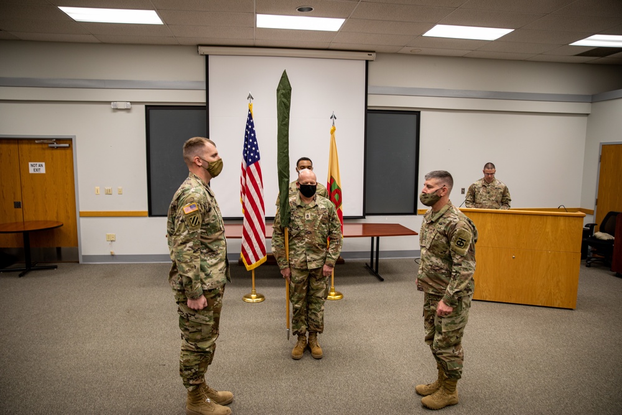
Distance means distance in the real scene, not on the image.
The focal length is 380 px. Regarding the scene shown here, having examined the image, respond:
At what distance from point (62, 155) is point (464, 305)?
6054 mm

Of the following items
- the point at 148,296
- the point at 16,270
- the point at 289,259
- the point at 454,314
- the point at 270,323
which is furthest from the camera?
the point at 16,270

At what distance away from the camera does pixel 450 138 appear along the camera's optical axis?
6.37 m

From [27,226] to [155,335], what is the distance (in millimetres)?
3301

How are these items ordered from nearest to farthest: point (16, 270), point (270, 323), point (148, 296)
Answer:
1. point (270, 323)
2. point (148, 296)
3. point (16, 270)

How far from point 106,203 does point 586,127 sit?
826 centimetres

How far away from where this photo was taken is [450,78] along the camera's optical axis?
6258mm

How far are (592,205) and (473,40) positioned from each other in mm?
3790

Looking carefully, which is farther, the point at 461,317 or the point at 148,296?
the point at 148,296

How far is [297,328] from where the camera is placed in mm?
3158

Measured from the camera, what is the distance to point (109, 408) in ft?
8.11

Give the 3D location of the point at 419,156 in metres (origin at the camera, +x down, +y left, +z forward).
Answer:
(-0.85, -1.82, 6.32)

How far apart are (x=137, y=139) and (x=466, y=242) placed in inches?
205

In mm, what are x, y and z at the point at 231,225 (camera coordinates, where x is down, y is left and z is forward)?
(266, 1179, 5570)

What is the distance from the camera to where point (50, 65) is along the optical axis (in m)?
5.54

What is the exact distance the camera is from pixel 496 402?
8.44 ft

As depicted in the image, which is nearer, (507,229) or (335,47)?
(507,229)

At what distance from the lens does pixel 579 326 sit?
381cm

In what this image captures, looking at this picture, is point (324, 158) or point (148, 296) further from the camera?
point (324, 158)

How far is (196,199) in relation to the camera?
2.10 metres

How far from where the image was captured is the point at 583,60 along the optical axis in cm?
639

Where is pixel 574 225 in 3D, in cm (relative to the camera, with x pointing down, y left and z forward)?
(20, -286, 410)

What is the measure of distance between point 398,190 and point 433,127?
3.89ft
